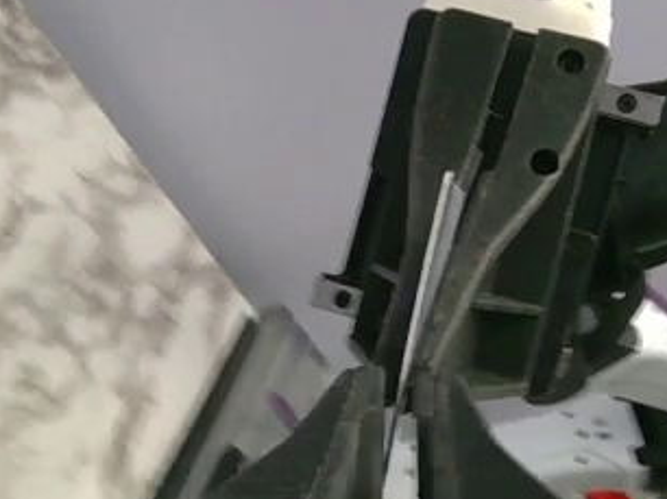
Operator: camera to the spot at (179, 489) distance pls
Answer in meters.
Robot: 0.666
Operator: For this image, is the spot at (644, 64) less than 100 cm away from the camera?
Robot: yep
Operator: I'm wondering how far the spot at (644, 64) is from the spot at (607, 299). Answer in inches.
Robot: 16.0
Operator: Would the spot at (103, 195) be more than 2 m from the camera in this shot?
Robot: nope
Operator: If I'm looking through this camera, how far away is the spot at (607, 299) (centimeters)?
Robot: 36.1
